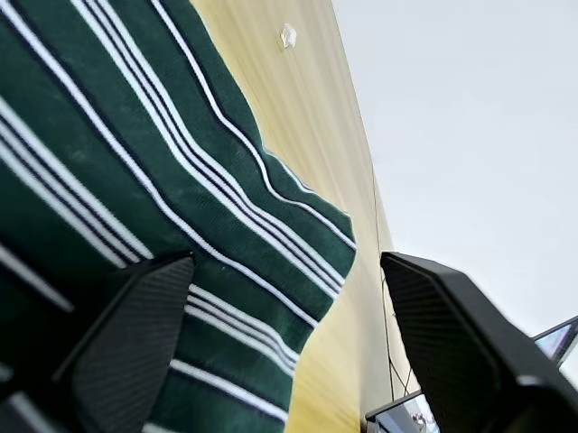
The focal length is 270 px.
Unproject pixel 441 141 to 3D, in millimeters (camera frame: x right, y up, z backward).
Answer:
(344, 206, -619)

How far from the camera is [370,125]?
64.4cm

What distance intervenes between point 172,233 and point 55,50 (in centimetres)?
6.7

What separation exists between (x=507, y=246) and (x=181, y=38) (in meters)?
0.855

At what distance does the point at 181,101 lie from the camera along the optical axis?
0.121 m

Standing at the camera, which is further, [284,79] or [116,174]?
[284,79]

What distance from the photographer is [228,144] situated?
0.137 m

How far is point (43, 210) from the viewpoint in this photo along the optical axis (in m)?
0.077

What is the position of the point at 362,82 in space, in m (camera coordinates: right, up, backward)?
(0.162, 0.328, -0.601)

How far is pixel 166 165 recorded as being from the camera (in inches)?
4.36

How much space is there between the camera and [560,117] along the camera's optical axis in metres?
0.533

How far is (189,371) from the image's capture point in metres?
0.097

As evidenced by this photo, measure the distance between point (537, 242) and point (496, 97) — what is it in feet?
1.260

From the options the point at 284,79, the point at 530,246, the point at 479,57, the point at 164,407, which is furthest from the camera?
the point at 530,246

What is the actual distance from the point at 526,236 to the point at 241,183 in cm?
82.3

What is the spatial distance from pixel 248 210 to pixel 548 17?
676 millimetres

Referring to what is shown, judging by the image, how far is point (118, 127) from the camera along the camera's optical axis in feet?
0.320

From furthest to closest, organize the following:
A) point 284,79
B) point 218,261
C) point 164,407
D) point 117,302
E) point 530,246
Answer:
point 530,246 → point 284,79 → point 218,261 → point 164,407 → point 117,302

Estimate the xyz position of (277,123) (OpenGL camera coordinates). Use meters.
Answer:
(-0.008, 0.083, -0.208)

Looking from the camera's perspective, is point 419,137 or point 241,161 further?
point 419,137

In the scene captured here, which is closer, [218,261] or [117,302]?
[117,302]

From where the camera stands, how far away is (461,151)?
2.031 ft

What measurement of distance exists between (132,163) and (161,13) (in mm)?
71
